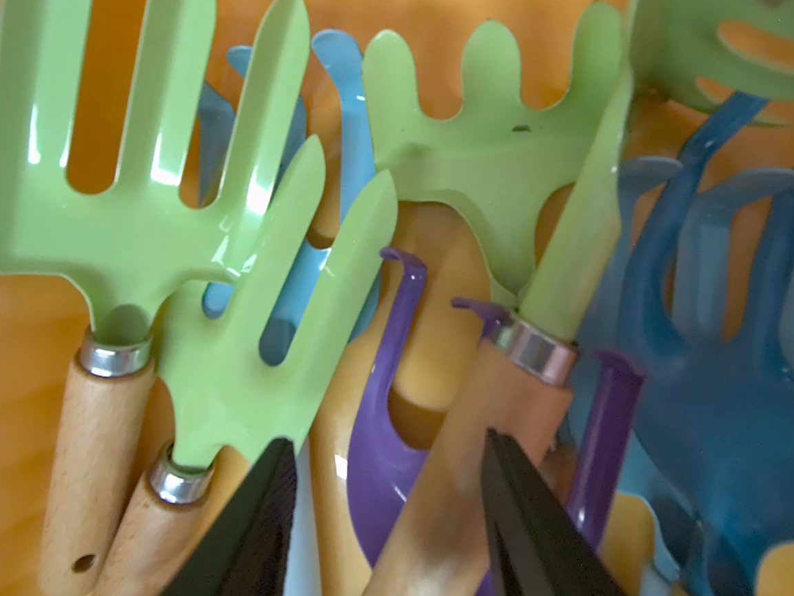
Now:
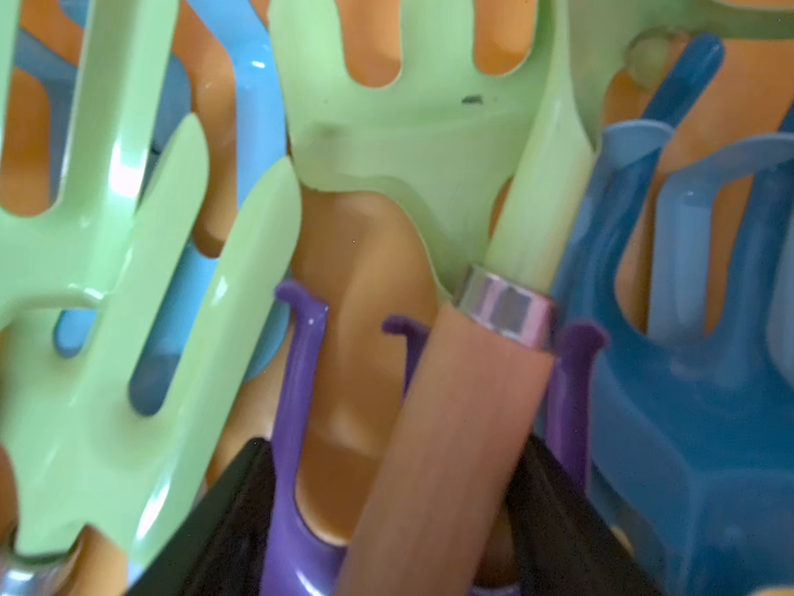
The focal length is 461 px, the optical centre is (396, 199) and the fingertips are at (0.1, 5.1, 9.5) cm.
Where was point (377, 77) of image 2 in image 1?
[443, 111]
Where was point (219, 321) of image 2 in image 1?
[328, 302]
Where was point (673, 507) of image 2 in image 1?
[690, 472]
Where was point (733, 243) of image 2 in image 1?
[752, 259]
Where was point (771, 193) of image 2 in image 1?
[791, 208]
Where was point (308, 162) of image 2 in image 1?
[398, 176]
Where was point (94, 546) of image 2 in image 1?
[225, 467]
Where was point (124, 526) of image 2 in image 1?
[251, 449]
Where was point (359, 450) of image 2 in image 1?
[431, 403]
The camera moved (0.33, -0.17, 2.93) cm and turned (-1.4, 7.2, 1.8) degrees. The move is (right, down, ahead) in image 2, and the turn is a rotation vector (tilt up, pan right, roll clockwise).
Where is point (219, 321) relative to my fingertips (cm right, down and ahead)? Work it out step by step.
In image 1: (328, 302)
Lens distortion: small
With the camera's turn undone = (328, 302) rotated by (1.4, -7.2, -1.8) degrees = (271, 296)
Disparity in x = 271 - 219 = 52 px
Pixels from centre = 271 - 396 = -125 px
Depth = (focal length * move right - pixels from centre * move ahead) / disparity = (461 * 0.33 - (-125) * 2.93) / 52 = (152.13 - (-366.25)) / 52 = 518.38 / 52 = 10.0 cm
Right of the camera ~ -3.8 cm
Down from the camera ~ 2.4 cm
From the fingertips = (right, down, depth) - fingertips = (-3.8, 2.4, 10.0) - (0.1, 5.1, 9.5) = (-3.9, -2.7, 0.5) cm
Between the fingers? no
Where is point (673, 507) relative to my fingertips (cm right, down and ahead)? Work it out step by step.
In image 1: (690, 472)
Lens distortion: small
With the camera's turn undone = (690, 472) rotated by (1.4, -7.2, -1.8) degrees = (618, 432)
Disparity in y = 432 - 507 = -75 px
Pixels from centre = 432 - 199 = 233 px
Depth = (focal length * move down - pixels from centre * move ahead) / disparity = (461 * (-0.17) - 233 * 2.93) / (-75) = (-78.37 - 682.69) / (-75) = -761.06 / (-75) = 10.1 cm
Right of the camera ~ 6.1 cm
Down from the camera ~ 6.3 cm
From the fingertips = (right, down, depth) - fingertips = (6.1, 6.3, 10.1) - (0.1, 5.1, 9.5) = (6.0, 1.2, 0.6) cm
Between the fingers? no
